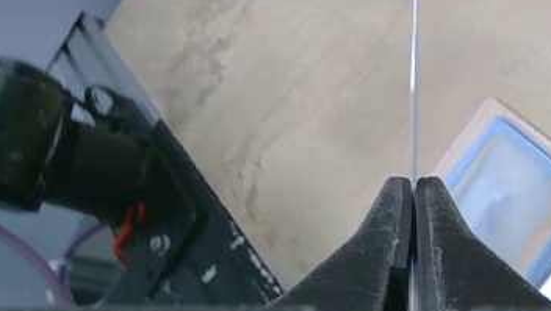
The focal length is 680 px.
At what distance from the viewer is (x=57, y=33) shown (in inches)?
30.52

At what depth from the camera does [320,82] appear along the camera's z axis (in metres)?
0.429

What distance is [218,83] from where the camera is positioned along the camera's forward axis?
524 millimetres

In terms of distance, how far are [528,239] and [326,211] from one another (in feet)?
0.455

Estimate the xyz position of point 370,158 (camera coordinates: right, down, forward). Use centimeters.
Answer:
(5.3, 0.2, 37.3)

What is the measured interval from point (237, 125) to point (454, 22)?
0.605 feet

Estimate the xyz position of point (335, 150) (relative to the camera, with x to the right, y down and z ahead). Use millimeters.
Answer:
(36, -3, 398)

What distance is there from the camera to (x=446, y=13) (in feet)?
1.185

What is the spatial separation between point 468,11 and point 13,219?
20.51 inches

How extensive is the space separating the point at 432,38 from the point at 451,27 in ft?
0.043

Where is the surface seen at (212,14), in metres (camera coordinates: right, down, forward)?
(-0.048, -0.114, 0.565)

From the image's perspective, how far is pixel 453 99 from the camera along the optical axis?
0.340 m

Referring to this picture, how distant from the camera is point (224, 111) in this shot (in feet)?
1.651

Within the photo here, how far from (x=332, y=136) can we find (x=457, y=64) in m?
0.092

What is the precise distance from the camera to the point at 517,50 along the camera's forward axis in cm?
31.6

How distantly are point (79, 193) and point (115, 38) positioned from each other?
24.1cm

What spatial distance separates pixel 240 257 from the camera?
0.433 metres

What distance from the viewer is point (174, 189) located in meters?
0.499
